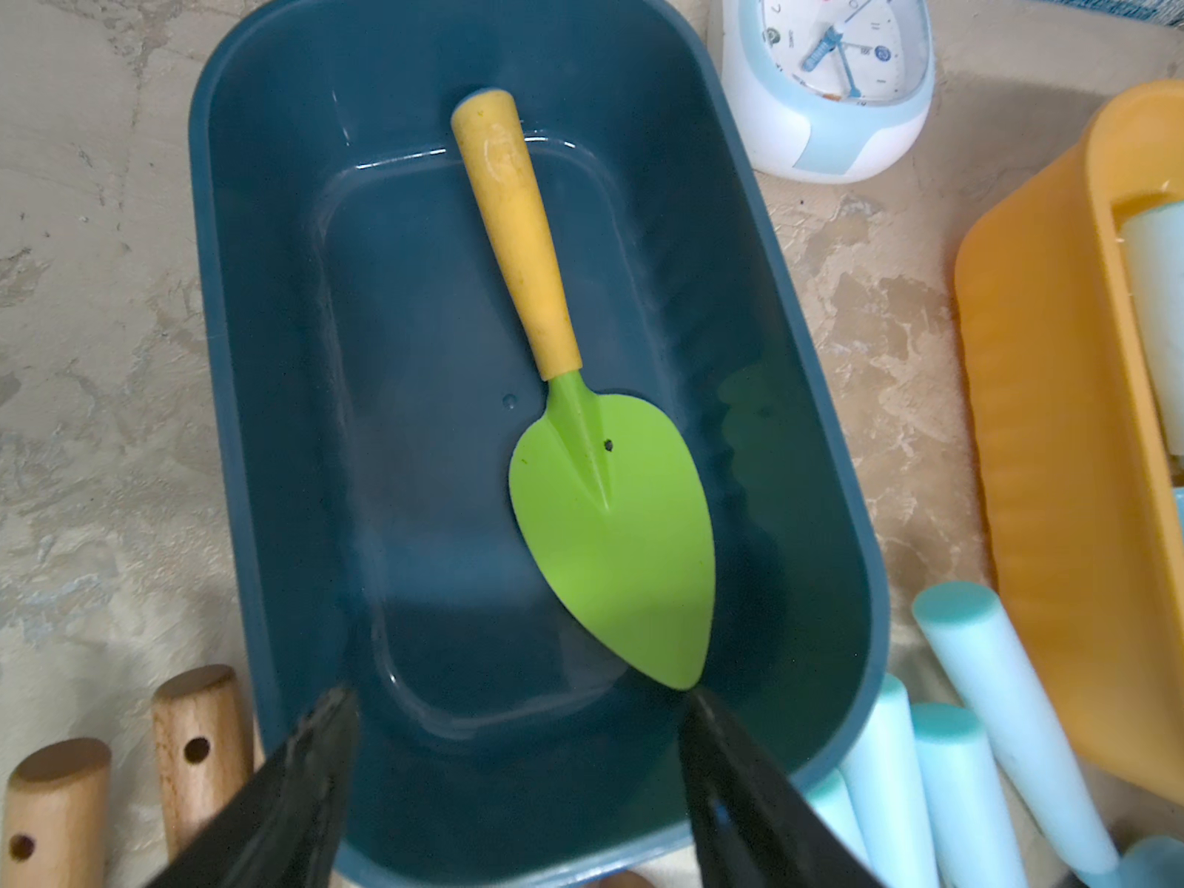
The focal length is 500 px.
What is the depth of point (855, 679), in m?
0.128
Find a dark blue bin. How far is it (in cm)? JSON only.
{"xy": [378, 390], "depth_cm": 19.5}
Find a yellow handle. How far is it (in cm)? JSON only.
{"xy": [486, 115], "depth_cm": 17.6}
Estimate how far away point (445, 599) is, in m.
0.182
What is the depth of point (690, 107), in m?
0.167
